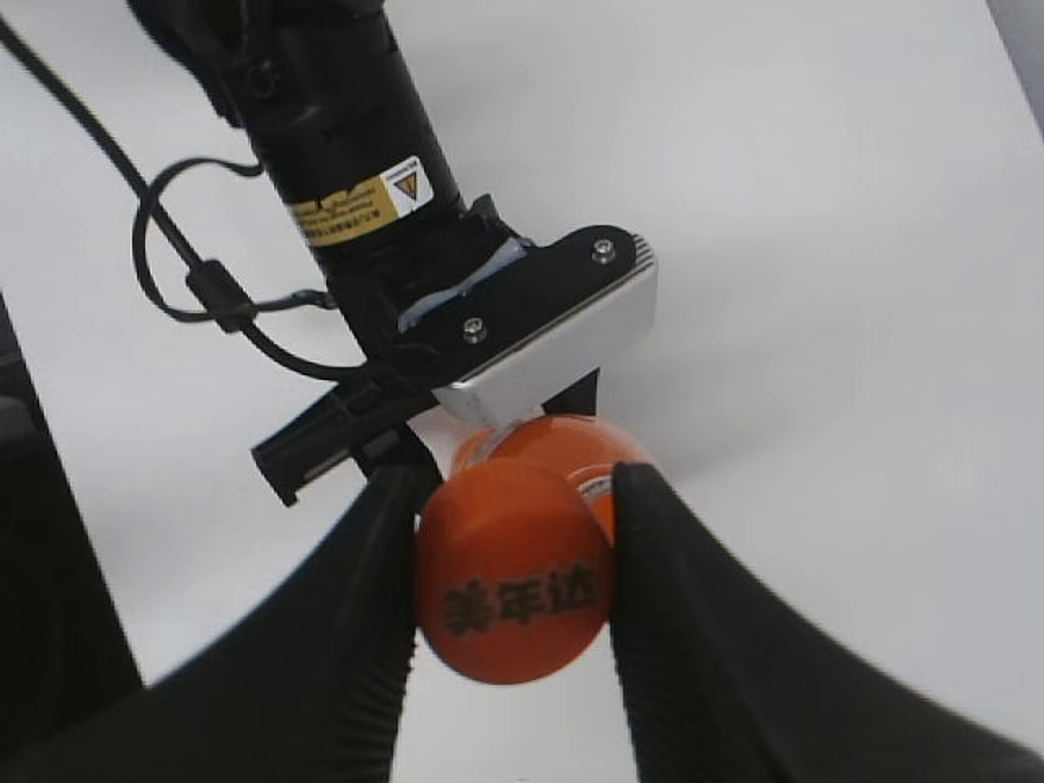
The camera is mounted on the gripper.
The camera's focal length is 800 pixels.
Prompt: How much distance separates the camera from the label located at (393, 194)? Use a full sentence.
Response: The camera's distance to the label located at (393, 194) comes out to 0.255 metres.

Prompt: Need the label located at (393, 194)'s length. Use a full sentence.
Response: In real life, the label located at (393, 194) is about 0.044 metres long.

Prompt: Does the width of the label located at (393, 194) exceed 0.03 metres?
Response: No

